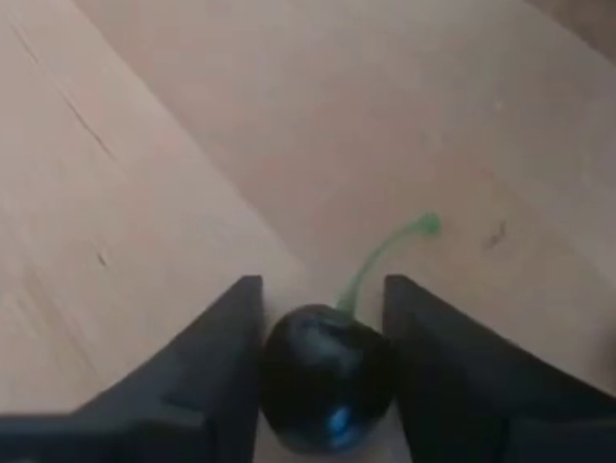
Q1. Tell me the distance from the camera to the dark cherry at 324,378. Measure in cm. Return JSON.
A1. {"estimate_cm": 9.6}

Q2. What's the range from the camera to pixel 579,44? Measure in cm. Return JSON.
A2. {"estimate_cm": 14.6}

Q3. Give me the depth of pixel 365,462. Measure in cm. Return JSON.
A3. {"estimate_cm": 10.5}

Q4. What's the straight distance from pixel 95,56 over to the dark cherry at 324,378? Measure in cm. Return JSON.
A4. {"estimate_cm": 11.3}

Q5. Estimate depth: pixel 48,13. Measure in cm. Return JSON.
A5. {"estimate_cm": 15.5}

